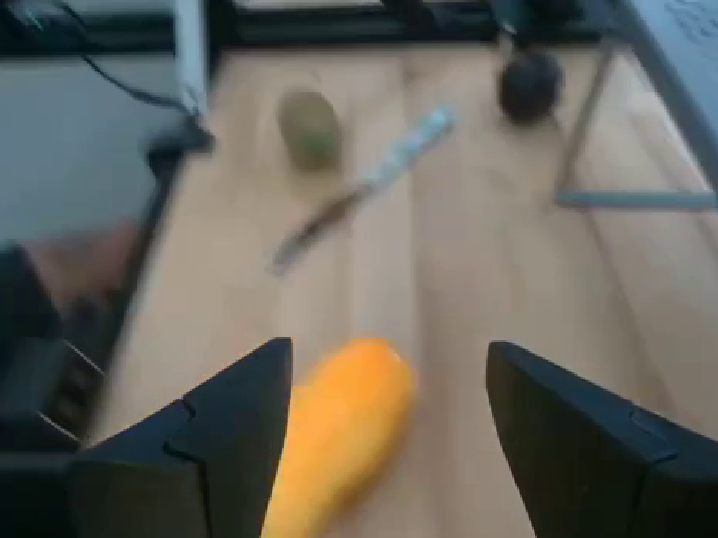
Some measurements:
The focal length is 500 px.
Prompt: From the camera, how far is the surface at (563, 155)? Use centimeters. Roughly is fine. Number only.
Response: 42

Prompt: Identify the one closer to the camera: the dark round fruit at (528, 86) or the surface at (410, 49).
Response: dark round fruit at (528, 86)

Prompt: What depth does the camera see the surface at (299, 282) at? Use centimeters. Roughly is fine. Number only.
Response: 35

